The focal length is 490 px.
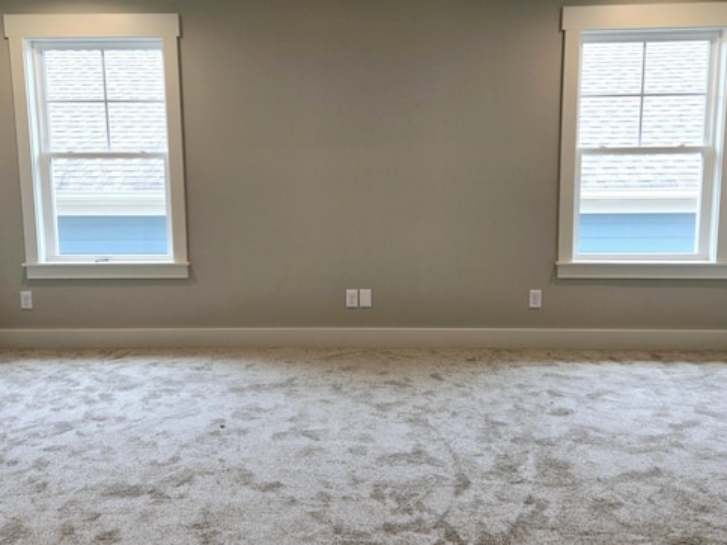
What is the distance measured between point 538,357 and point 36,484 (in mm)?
2818

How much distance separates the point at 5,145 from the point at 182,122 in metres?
1.25

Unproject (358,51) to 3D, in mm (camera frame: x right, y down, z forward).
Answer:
(-30, -1514, 3232)

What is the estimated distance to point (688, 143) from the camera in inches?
129

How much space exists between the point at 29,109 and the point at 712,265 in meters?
4.85

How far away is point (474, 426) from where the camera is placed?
2.39 m

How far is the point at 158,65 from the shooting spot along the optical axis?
10.9 ft

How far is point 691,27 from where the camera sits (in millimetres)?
3084

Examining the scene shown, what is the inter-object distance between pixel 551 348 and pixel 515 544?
2.06m

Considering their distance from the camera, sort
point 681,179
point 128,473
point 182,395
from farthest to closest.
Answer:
1. point 681,179
2. point 182,395
3. point 128,473

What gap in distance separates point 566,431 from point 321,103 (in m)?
2.49

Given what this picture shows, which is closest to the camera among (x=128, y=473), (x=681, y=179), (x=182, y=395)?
(x=128, y=473)

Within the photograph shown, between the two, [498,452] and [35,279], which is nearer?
[498,452]

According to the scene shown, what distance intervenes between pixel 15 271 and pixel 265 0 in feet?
8.60

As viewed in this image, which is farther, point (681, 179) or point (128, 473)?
point (681, 179)

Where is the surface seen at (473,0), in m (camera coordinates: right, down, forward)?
(0.74, -1.83, 3.14)

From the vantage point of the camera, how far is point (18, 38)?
10.5 ft

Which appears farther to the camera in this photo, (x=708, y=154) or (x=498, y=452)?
(x=708, y=154)

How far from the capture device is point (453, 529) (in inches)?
67.0

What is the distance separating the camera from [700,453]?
2151 mm

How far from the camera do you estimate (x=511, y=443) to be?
2244 mm

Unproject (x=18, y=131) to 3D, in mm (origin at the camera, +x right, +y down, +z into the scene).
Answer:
(-2390, -982, 3328)

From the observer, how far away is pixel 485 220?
341cm
